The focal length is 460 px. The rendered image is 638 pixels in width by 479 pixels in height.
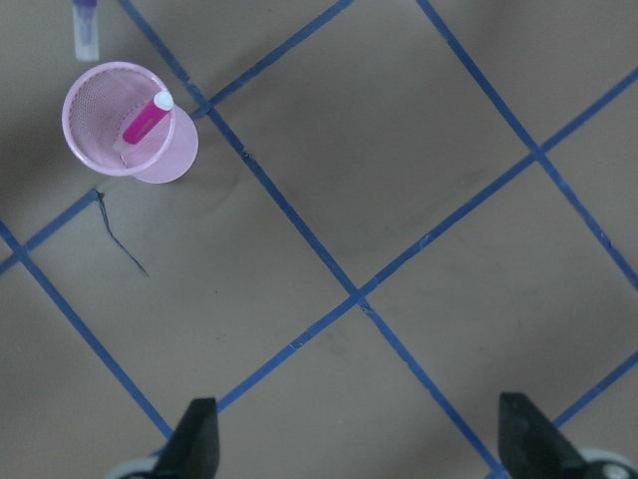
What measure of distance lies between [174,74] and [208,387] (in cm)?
32.1

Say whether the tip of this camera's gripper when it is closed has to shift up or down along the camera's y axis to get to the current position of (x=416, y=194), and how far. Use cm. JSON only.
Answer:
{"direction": "up", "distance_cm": 10.5}

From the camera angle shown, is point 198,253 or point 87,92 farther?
point 198,253

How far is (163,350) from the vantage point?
18.69 inches

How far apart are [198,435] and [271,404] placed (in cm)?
37.5

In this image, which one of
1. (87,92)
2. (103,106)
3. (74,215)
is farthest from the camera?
(74,215)

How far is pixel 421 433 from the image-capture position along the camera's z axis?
0.485 meters

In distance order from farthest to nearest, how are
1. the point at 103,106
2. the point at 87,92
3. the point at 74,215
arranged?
the point at 74,215
the point at 103,106
the point at 87,92

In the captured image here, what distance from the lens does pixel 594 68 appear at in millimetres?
481

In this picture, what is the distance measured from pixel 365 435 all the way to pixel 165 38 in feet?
1.493

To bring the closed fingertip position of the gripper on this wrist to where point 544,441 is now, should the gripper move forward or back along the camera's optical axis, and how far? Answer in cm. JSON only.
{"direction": "back", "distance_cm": 4.5}

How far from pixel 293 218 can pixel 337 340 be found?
135mm

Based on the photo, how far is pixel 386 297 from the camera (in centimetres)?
48.0

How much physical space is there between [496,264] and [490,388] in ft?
0.426

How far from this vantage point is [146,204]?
0.471 m

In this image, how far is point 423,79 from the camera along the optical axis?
1.561 feet

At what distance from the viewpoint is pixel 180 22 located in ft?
1.535

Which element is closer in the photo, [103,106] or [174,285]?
[103,106]

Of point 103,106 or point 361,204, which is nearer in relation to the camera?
point 103,106

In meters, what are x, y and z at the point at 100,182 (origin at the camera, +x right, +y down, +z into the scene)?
(-0.224, -0.058, 0.469)

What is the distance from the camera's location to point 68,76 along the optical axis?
466mm

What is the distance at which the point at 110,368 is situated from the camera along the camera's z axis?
474mm

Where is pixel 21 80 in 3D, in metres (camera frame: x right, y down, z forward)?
(-0.302, -0.161, 0.465)

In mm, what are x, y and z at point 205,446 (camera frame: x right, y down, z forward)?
(-33, 59, 131)

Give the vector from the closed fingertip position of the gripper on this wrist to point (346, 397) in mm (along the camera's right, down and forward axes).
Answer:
(15, 106, 321)

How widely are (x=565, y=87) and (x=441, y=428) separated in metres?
0.378

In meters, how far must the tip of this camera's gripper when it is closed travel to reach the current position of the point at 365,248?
0.324
